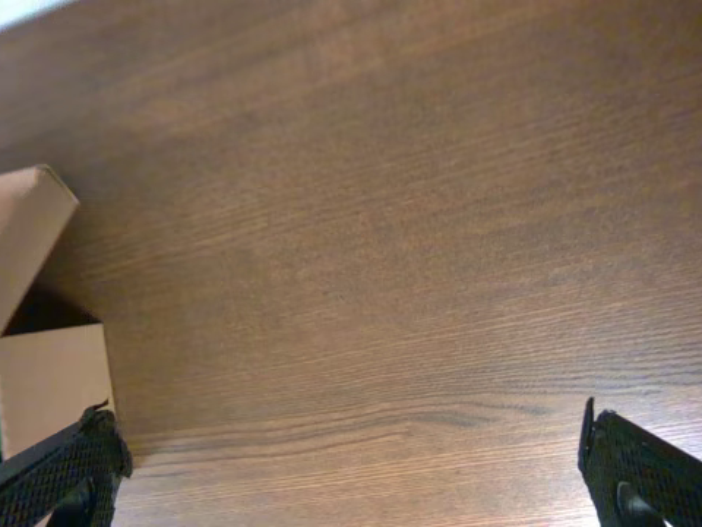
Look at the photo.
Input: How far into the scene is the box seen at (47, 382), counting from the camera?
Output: around 340 mm
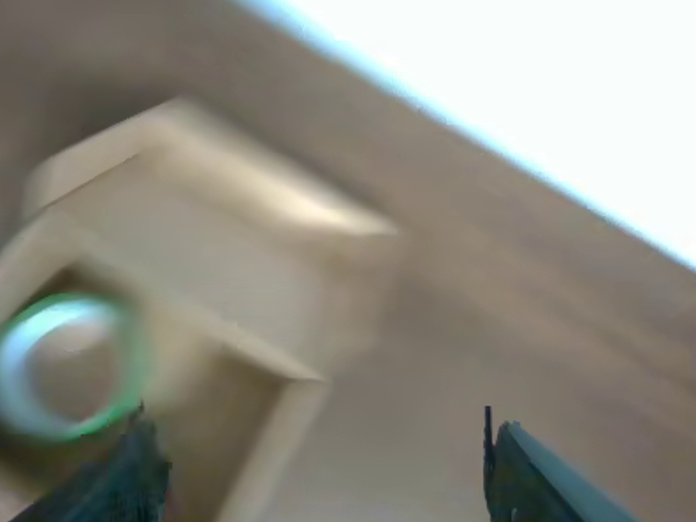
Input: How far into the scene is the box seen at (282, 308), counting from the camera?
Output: around 456 mm
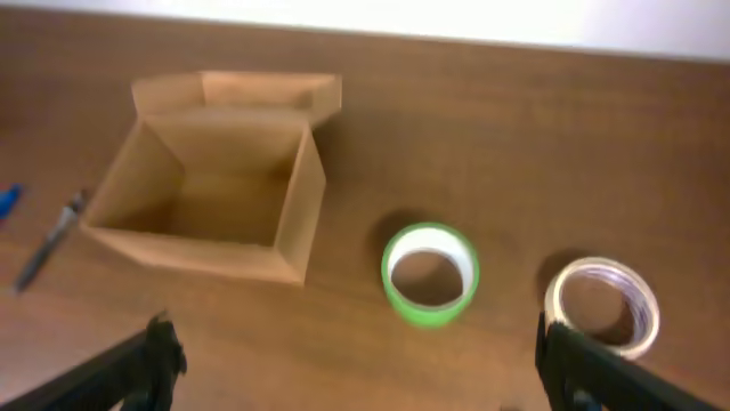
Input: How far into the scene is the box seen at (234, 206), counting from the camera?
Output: around 456 mm
